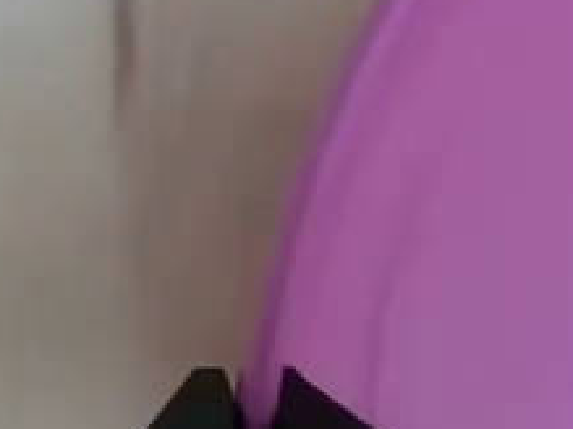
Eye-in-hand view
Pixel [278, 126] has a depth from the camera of 169 millimetres.
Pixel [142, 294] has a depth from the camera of 162 millimetres.
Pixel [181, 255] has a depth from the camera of 165 millimetres.
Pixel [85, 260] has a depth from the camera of 157 millimetres.
